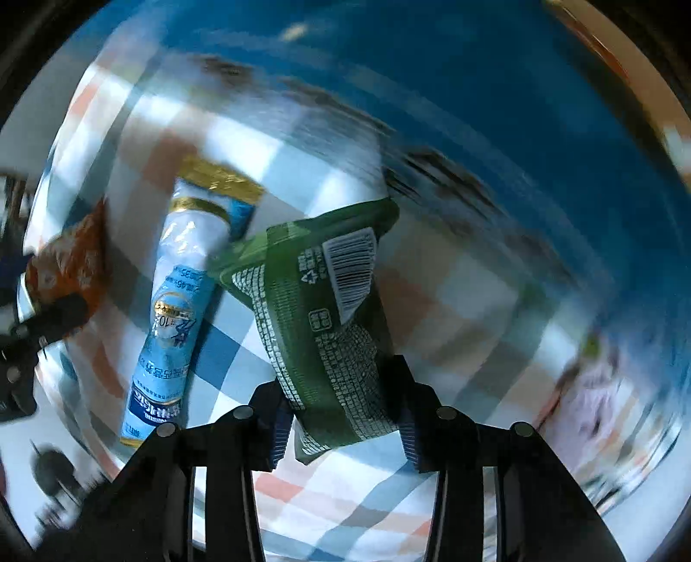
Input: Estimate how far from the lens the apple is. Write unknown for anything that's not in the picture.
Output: unknown
Input: how far the green packet located at [328, 320] from the spot at pixel [350, 305]
Write unknown for anything that's not in the picture.
Output: Approx. 0.9 cm
